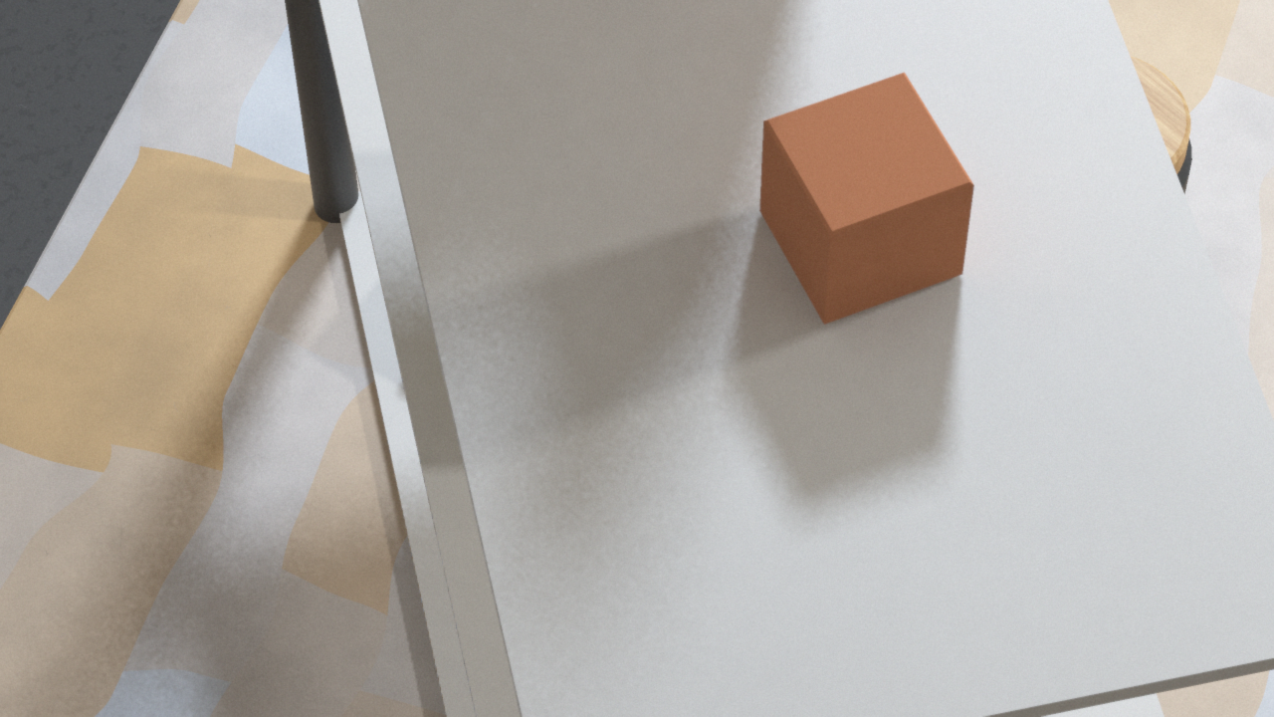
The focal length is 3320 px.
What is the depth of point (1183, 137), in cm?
121.9
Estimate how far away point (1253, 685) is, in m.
1.221
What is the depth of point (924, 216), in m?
0.834
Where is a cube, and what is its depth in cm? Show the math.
Pixel: (865, 197)
Edges: (830, 97), (902, 295)
Span in the image = sqrt((902 - 830)^2 + (295 - 97)^2) = 211 px
True span: about 5.5 cm
Depth = focal length * true span / span in the image = 3320 * 5.5 / 211 = 86.5 cm
